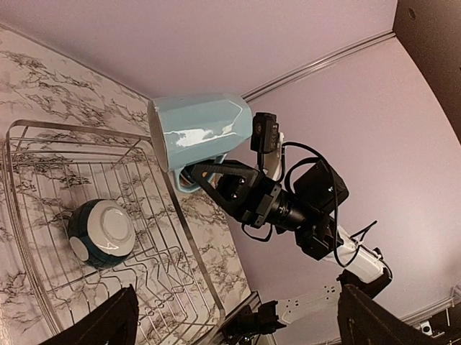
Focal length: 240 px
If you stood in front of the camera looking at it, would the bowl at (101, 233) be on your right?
yes
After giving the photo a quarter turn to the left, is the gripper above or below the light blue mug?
above
